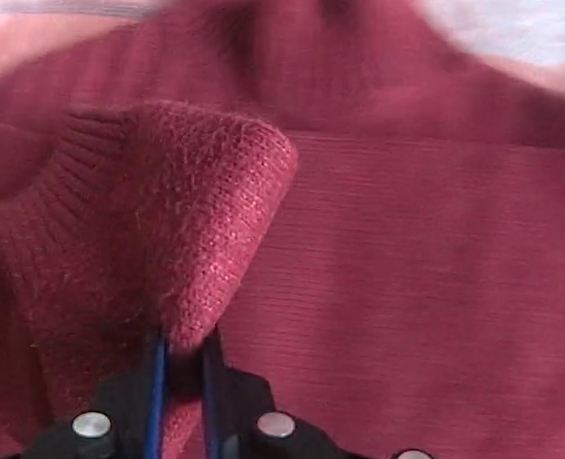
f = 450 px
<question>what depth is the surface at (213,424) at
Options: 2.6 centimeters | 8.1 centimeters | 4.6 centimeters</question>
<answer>8.1 centimeters</answer>
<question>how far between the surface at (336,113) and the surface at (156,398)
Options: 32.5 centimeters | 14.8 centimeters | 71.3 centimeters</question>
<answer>14.8 centimeters</answer>
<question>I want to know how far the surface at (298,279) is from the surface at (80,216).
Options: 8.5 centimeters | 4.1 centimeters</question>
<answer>8.5 centimeters</answer>
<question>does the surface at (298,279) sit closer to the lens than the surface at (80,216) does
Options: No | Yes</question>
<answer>No</answer>
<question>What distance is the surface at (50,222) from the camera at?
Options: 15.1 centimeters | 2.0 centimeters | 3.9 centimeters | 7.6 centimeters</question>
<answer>15.1 centimeters</answer>
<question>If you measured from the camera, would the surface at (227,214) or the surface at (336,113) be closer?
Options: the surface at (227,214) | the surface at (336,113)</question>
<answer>the surface at (227,214)</answer>
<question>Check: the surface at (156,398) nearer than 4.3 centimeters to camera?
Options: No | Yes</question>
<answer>No</answer>
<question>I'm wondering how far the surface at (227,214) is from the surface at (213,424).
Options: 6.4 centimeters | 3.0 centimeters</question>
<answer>6.4 centimeters</answer>
